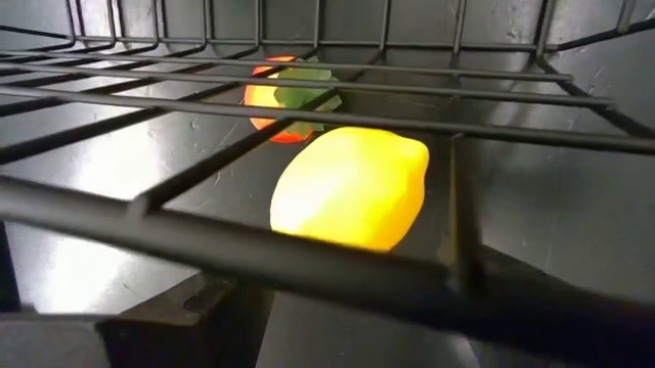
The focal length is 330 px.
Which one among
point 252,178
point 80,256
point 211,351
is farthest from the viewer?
point 80,256

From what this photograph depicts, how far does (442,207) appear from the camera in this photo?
14.4 cm

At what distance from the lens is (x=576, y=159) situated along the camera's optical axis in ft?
0.406

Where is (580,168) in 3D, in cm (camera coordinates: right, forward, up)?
(9.5, 12.4, 0.7)

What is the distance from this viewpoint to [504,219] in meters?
0.138

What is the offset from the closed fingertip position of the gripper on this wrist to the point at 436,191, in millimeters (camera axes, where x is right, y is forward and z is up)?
(36, 33, 17)

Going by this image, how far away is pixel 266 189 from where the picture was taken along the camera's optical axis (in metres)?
0.169

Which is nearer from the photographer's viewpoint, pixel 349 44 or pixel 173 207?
pixel 349 44

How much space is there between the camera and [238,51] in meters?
0.153

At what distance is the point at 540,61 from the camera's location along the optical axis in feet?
0.389

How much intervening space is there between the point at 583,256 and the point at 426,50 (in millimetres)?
104

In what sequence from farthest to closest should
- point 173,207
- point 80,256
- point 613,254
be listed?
point 80,256, point 173,207, point 613,254

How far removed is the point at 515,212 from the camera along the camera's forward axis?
135mm

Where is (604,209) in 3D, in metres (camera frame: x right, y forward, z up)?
(0.105, 0.125, -0.008)

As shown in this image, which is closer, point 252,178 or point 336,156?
point 336,156

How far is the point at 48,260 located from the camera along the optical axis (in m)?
0.245

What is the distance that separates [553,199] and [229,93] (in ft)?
0.490

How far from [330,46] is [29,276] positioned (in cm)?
29.6

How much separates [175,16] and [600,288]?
22.3 centimetres

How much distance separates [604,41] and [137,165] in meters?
0.224

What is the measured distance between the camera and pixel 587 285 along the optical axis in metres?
0.135

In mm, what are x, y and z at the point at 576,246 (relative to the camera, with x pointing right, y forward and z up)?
(99, 132, -24)

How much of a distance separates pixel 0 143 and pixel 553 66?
1.062ft

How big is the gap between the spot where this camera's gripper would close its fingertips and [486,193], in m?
0.063

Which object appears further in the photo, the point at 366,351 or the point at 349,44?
the point at 366,351

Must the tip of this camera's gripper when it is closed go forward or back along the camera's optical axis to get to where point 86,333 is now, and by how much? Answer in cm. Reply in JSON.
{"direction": "back", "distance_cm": 7.5}

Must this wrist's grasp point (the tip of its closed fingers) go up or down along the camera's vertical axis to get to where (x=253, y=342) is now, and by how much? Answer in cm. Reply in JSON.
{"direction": "down", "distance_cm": 2.0}
